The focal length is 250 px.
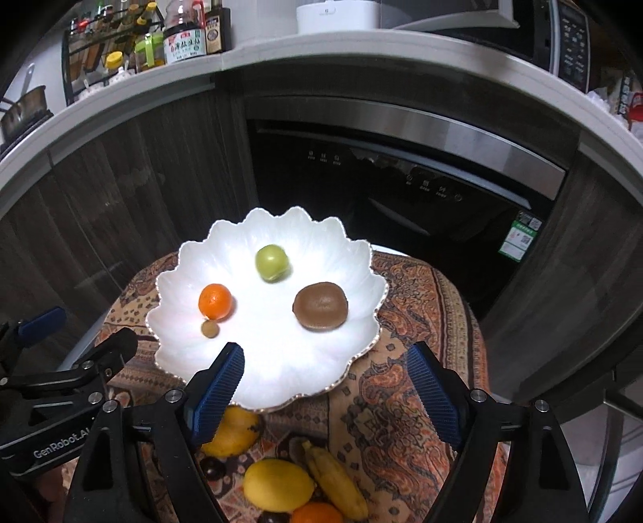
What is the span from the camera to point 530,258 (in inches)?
11.92

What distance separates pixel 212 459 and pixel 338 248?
0.304m

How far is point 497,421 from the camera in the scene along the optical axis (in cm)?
5.5

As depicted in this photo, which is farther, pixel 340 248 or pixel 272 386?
pixel 340 248

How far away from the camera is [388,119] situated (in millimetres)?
305

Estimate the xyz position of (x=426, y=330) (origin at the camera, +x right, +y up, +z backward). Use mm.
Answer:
(133, -69, -300)

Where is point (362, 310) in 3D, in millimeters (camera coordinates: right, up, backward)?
(43, -38, -277)

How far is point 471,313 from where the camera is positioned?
0.315 meters

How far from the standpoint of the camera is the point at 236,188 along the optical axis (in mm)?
574

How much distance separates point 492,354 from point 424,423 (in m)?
0.408

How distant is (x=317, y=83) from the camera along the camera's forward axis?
0.318m

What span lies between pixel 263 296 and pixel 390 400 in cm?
20.9

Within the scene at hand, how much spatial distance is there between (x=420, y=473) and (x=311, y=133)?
52.5cm

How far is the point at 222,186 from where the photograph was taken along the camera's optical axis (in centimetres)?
53.3

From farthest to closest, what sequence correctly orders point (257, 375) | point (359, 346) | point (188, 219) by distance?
1. point (188, 219)
2. point (257, 375)
3. point (359, 346)

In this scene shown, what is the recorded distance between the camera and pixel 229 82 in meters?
0.379

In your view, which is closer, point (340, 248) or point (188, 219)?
point (340, 248)
